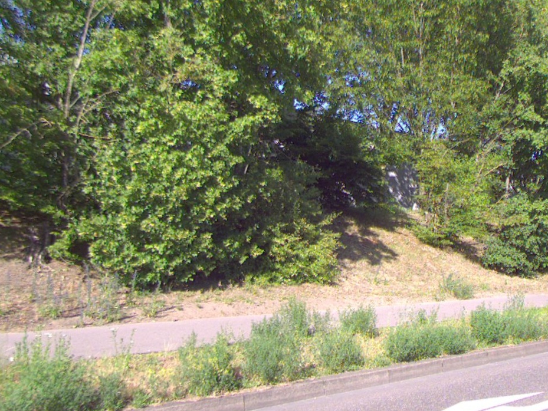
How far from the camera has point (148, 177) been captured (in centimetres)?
1010

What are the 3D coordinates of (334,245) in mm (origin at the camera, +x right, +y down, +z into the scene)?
(1627, 1024, 15606)

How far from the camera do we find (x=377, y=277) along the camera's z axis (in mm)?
14202

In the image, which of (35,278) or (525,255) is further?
(525,255)

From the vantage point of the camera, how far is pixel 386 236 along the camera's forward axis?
1758 cm

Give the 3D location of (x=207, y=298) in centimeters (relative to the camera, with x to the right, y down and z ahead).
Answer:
(-120, 164, 1082)

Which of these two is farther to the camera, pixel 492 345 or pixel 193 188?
pixel 193 188

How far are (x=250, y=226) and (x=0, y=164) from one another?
189 inches

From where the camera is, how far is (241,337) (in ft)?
24.8

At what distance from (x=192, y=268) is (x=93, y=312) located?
229 cm

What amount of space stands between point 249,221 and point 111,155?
367cm

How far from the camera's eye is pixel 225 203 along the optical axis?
10.7 meters

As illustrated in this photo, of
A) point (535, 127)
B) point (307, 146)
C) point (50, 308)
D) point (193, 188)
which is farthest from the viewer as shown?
point (307, 146)

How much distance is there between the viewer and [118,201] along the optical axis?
33.6 ft

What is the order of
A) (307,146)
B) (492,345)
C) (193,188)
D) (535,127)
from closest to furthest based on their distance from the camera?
(492,345) < (193,188) < (535,127) < (307,146)

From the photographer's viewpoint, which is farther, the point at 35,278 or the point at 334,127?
the point at 334,127

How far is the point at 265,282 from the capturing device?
12060 millimetres

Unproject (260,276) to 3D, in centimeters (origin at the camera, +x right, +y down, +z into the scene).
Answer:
(-27, 143, 1234)

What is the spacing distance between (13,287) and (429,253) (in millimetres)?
11513

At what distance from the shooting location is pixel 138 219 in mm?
10256

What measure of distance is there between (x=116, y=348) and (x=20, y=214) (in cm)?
625

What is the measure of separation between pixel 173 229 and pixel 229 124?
2.03 meters

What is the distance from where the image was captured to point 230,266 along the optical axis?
12.6m
